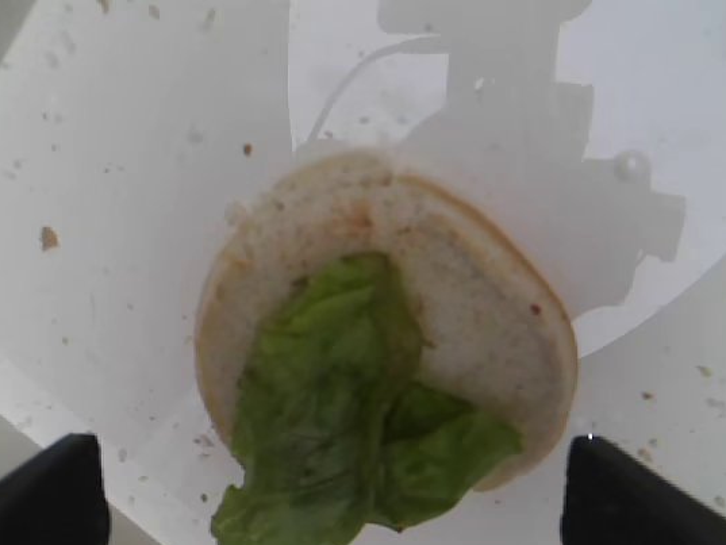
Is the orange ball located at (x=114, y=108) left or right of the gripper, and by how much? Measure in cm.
not found

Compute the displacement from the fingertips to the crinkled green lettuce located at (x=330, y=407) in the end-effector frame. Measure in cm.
0.1 to the left, 0.1 up, 2.6 forward

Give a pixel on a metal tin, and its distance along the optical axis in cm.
not visible

